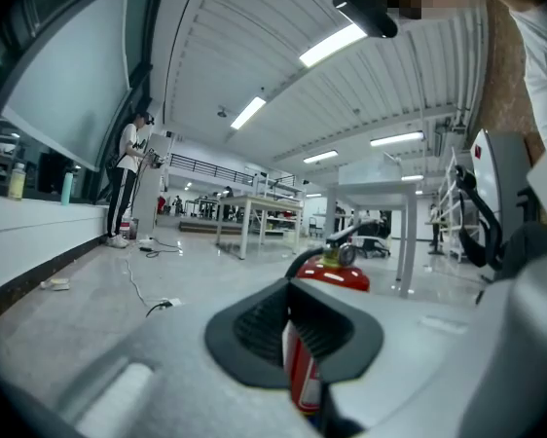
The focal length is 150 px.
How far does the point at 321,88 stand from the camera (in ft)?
6.01

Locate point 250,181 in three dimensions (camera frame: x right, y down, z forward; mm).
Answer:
(-885, -1434, 5504)

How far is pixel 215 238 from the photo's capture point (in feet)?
8.79

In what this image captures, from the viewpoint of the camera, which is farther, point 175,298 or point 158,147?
point 158,147

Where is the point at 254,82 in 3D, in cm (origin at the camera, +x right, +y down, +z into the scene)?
(-35.3, -226.9, 187.4)

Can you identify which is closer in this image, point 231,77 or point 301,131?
point 231,77

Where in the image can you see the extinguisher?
[338,273]

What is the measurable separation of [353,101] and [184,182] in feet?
18.80

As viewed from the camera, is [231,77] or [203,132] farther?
[203,132]

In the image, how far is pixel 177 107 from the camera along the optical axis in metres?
2.44

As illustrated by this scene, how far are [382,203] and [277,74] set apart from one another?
238.9 cm

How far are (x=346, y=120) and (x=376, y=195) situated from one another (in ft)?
9.03

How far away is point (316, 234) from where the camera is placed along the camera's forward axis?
15.542ft

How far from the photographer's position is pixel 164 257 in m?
1.20

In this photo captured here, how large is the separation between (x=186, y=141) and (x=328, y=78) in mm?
5010

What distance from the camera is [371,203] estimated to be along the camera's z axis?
117.9 centimetres

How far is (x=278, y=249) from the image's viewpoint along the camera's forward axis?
97.08 inches

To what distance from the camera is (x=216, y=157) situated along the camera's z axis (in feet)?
16.34
